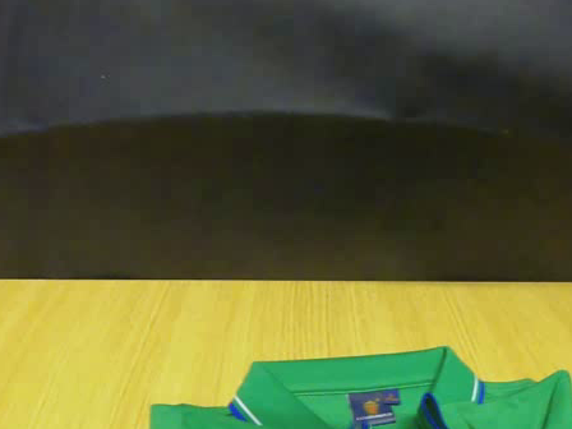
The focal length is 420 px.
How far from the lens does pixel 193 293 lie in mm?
357

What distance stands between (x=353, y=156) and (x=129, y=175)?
17.6 centimetres

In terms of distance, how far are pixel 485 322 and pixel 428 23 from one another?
279 mm

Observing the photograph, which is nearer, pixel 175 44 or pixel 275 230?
pixel 175 44

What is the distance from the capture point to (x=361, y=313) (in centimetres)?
32.7

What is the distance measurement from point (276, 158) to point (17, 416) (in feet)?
0.98

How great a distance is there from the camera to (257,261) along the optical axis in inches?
14.18

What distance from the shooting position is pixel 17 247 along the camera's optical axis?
1.173 ft

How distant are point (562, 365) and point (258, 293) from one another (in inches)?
10.73

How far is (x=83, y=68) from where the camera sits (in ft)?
0.89

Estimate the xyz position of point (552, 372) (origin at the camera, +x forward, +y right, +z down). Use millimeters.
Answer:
(245, 207, 132)

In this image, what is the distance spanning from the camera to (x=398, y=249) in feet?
1.14

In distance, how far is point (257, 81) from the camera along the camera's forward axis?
0.27 metres

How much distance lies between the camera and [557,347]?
270mm

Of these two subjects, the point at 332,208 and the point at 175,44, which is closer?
the point at 175,44

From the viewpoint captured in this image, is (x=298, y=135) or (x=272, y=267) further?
(x=272, y=267)

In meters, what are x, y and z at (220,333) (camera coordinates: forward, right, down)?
(0.309, -0.055, 0.105)

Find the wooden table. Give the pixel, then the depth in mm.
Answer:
(23,393), 244 mm
